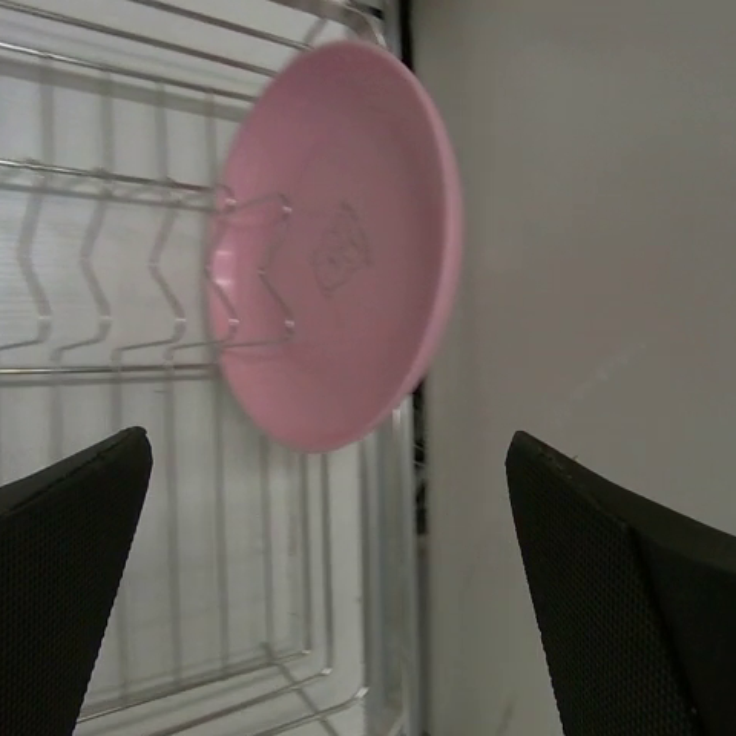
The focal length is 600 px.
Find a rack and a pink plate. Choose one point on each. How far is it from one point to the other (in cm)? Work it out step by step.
Rack: pixel (46, 207), depth: about 33.6 cm
Pink plate: pixel (339, 203), depth: about 31.0 cm
Gap in the image plane: about 16.6 cm
Depth gap = 33.6 - 31.0 = 2.6 cm
Straight-line distance = sqrt(gap in the image plane^2 + depth gap^2) = sqrt(16.6^2 + 2.6^2) = 16.8 cm
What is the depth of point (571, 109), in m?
0.394
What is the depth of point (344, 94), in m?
0.290
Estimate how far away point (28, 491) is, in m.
0.100
